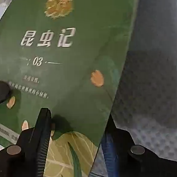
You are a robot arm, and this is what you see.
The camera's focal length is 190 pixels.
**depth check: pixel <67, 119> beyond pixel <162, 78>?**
no

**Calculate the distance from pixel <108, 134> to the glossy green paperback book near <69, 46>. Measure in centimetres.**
6.7

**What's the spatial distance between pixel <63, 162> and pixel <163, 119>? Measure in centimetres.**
7.9

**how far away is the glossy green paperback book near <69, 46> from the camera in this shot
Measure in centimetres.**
12.7

